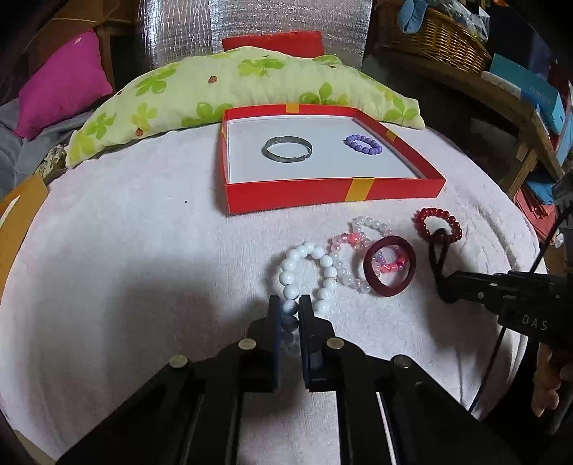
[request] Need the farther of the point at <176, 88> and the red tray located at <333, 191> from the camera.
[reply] the point at <176, 88>
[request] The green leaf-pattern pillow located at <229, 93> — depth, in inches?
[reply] 13.0 inches
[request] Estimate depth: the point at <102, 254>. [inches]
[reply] 6.2 inches
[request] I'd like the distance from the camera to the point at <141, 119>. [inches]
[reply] 11.9 inches
